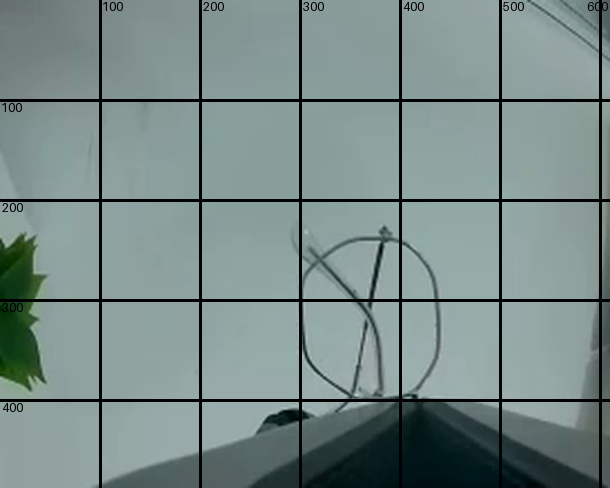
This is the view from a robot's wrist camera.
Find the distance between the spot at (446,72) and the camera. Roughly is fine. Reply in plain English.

Judging by eye, the spot at (446,72) is 71 centimetres from the camera.

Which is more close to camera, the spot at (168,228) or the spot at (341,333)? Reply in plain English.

Of the spot at (168,228) and the spot at (341,333), the camera is closer to the spot at (168,228).

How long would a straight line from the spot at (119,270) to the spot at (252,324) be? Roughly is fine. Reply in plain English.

The segment joining the spot at (119,270) and the spot at (252,324) has a length of 25 centimetres.

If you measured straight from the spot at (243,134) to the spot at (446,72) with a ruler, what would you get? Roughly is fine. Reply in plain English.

A straight line from the spot at (243,134) to the spot at (446,72) would be 50 centimetres long.

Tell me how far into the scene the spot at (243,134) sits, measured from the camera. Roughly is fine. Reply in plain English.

The picture puts the spot at (243,134) at a depth of 62 centimetres.

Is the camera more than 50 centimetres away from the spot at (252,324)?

yes

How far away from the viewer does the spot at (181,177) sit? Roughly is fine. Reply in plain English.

The camera sees the spot at (181,177) at a depth of 60 centimetres.

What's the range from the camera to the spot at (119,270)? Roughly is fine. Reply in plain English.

The spot at (119,270) is at a depth of 58 centimetres.

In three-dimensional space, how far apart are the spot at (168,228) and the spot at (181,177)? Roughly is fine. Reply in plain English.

Measured in 3D, the distance from the spot at (168,228) to the spot at (181,177) is 9 centimetres.

